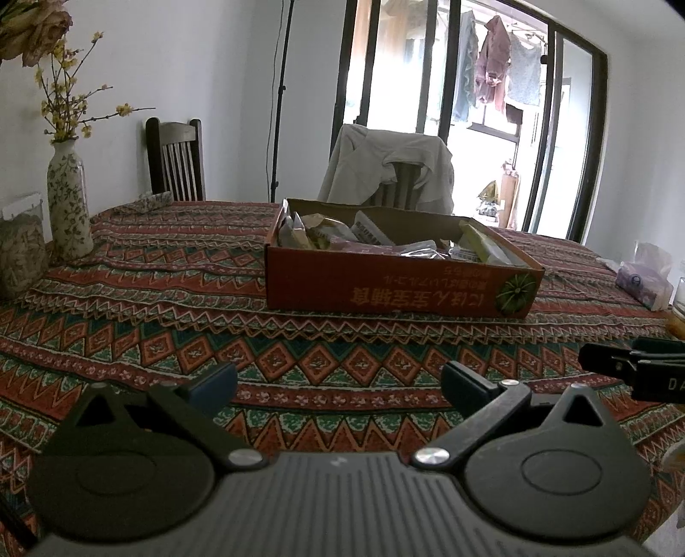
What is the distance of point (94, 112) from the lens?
1.569 ft

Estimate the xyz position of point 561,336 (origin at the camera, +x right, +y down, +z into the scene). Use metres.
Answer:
(0.285, 0.066, 0.336)

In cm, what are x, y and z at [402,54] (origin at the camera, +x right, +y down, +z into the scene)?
(48.8, -180.6, 199.8)

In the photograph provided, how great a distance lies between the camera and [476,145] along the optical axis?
11.349 feet

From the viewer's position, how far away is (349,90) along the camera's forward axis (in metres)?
1.855

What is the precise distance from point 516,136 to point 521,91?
3.671 feet

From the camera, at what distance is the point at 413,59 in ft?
6.297

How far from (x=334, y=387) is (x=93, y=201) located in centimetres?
70.5

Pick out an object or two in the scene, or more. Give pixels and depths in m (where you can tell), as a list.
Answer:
- vase (69, 202)
- box (385, 287): 0.328 m
- snacks (326, 232): 0.389 m
- patterned cloth (171, 300): 0.322 m
- jar (19, 253)

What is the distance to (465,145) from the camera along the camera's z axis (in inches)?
134.67

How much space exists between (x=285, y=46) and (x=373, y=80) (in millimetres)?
677

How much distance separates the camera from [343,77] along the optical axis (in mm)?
1764

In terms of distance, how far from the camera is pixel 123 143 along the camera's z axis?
0.633 meters

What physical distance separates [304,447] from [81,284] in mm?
364

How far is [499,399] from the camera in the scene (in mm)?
82

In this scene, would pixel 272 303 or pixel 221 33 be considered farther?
pixel 221 33

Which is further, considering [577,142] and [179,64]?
[577,142]

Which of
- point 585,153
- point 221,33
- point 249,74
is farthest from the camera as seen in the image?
point 585,153
